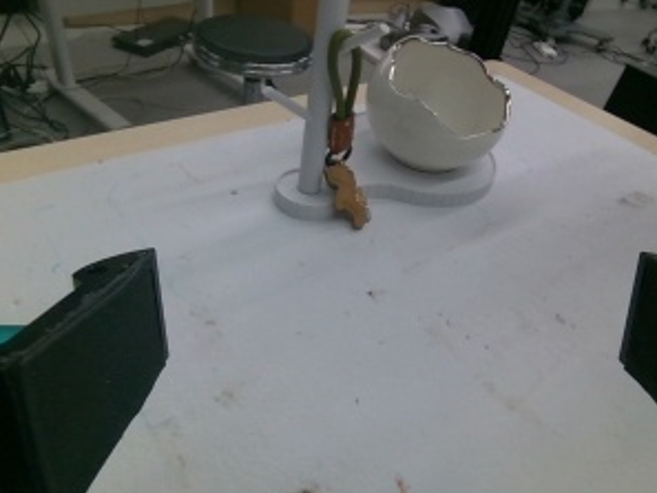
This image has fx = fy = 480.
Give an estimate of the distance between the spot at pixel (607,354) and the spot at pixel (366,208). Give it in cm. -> Roughly 21.6 centimeters in a straight line.
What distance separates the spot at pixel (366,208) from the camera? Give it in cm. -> Estimated at 41.5 centimeters.
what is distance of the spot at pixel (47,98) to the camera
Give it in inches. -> The spot at pixel (47,98) sits about 68.4 inches away.
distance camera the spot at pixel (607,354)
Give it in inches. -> 13.3 inches.
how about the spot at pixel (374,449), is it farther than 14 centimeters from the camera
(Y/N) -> Y
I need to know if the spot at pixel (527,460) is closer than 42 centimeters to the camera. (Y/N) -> Y
